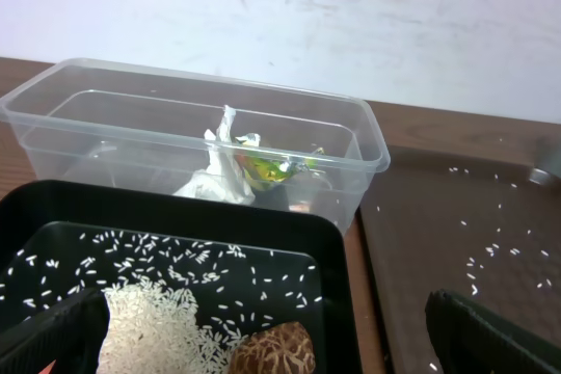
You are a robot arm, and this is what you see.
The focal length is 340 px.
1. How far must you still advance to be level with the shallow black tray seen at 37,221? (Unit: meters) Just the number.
0.174
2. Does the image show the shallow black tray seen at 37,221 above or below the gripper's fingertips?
above
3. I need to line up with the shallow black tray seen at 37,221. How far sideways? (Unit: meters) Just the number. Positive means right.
-0.200
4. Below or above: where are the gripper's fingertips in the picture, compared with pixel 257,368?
above
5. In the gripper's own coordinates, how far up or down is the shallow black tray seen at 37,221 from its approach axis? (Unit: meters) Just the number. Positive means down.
0.081
